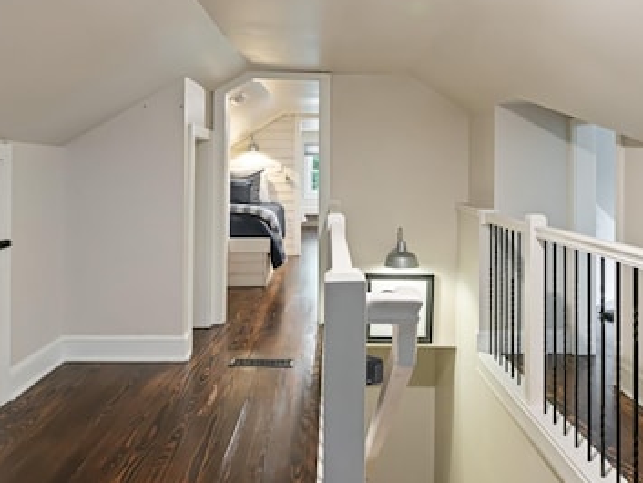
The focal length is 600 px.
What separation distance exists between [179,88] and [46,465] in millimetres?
2342

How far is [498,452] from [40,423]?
98.7 inches

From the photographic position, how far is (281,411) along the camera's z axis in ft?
10.7

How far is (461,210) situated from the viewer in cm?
476

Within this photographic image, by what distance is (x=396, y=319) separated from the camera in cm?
152

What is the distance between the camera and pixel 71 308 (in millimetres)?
4111

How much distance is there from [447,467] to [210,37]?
367 centimetres

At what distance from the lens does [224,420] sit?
3.16m

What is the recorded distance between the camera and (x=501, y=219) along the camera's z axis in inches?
142

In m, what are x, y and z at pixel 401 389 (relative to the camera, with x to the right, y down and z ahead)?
(0.23, 0.41, 1.70)

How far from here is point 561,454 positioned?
2.58 m

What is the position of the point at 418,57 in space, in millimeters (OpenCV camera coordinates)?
(666, -1263, 4014)

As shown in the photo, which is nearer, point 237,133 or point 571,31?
point 571,31

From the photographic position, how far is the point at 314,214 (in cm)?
1310

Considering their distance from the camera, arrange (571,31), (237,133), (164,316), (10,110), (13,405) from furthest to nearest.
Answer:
(237,133) → (164,316) → (13,405) → (10,110) → (571,31)

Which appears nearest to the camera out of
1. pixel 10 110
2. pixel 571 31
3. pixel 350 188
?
pixel 571 31

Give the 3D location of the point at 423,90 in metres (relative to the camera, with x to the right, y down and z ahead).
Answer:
(0.83, -1.23, 4.76)

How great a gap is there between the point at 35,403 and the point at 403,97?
10.8 ft

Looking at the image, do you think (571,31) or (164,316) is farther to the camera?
(164,316)

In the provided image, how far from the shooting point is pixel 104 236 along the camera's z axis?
4052 millimetres

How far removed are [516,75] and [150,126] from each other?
2.34 meters

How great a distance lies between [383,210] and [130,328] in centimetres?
210

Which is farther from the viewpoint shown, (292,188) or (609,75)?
(292,188)
